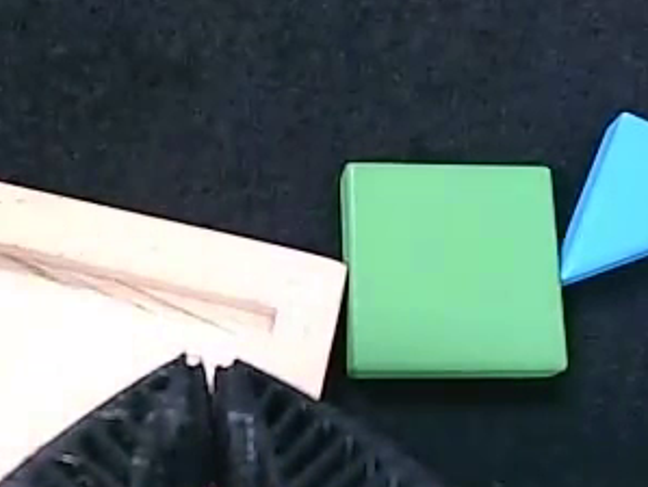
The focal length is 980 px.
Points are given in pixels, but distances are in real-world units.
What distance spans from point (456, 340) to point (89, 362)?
0.197 ft

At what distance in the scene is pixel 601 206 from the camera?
0.171 metres

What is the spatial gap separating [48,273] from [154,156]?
0.092 feet

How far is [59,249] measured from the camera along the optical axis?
15.9 centimetres

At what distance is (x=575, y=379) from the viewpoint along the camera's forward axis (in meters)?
0.170

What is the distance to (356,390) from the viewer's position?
165 millimetres

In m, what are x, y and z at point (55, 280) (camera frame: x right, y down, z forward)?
(-0.045, 0.006, 0.162)

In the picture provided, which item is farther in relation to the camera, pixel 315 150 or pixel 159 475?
pixel 315 150

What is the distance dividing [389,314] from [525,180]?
0.034 m

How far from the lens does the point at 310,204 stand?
174 mm

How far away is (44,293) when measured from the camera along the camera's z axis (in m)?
0.162

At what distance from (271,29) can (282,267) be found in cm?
4.9

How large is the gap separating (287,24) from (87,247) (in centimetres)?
5.7

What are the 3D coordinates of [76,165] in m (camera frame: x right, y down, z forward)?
(-0.043, -0.014, 0.171)

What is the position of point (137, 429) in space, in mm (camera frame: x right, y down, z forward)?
(-22, 22, 113)

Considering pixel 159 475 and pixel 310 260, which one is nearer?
pixel 159 475

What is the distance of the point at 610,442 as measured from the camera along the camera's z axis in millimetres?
167

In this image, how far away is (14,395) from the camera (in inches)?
6.19

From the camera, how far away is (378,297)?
0.161 meters

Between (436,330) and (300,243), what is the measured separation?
2.9 cm

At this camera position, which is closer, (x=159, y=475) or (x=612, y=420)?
(x=159, y=475)
